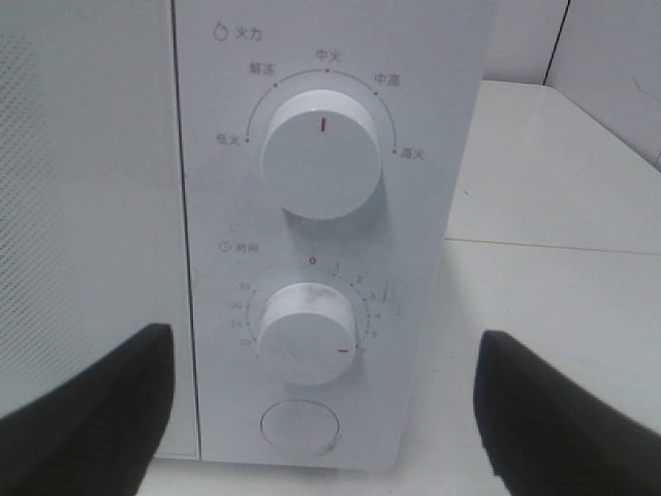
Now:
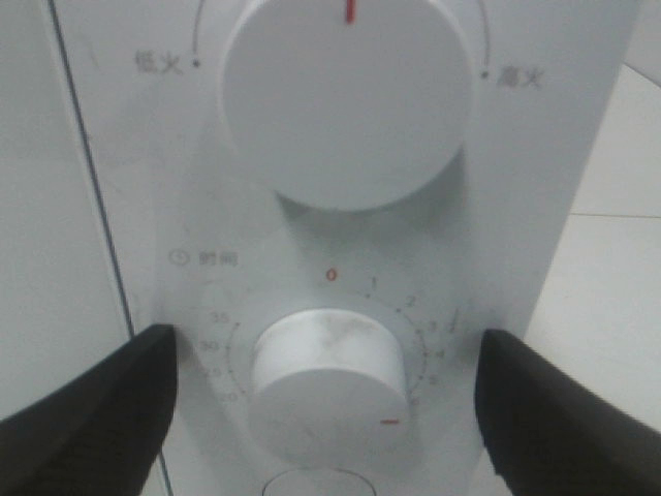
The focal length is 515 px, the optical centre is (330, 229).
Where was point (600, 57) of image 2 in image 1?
[452, 147]
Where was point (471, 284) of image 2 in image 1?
[394, 270]
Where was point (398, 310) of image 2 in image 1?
[351, 285]
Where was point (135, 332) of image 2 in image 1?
[193, 294]
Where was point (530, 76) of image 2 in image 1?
[417, 153]
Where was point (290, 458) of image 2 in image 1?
[283, 376]
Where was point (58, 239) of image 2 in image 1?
[157, 232]
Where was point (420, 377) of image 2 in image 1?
[366, 332]
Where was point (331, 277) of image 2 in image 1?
[312, 262]
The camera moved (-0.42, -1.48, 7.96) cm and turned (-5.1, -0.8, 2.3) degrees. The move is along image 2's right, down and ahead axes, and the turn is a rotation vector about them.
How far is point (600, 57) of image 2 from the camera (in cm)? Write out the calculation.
Match in image 1: (452, 147)
Lens distortion: small
With the camera's turn undone = (452, 147) rotated by (5.1, 0.8, -2.3) degrees = (458, 94)
Disparity in x = 458 - 600 = -142 px
Pixels from centre = 458 - 330 = 128 px
Depth = (focal length · move right - pixels from centre · move ahead) / disparity = (515 · (-0.42) - 128 · 7.96) / (-142) = (-216.3 - 1018.88) / (-142) = -1235.18 / (-142) = 8.7 cm
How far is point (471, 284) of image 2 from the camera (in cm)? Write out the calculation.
Match in image 1: (394, 270)
Lens distortion: small
With the camera's turn undone = (394, 270) rotated by (5.1, 0.8, -2.3) degrees = (402, 221)
Disparity in x = 402 - 471 = -69 px
Pixels from centre = 402 - 330 = 72 px
Depth = (focal length · move right - pixels from centre · move ahead) / disparity = (515 · (-0.42) - 72 · 7.96) / (-69) = (-216.3 - 573.12) / (-69) = -789.42 / (-69) = 11.4 cm
